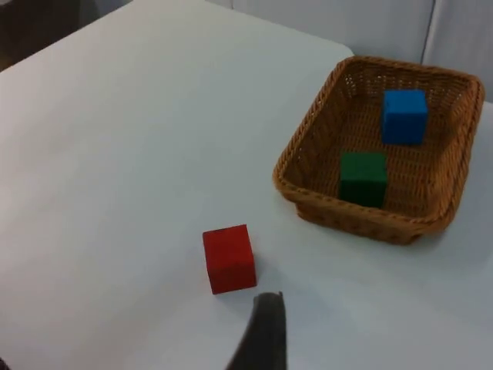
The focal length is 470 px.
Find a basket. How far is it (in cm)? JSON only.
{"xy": [308, 165], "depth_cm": 59.1}
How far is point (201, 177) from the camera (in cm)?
62.7
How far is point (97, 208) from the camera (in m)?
0.60
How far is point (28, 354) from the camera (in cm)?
47.4
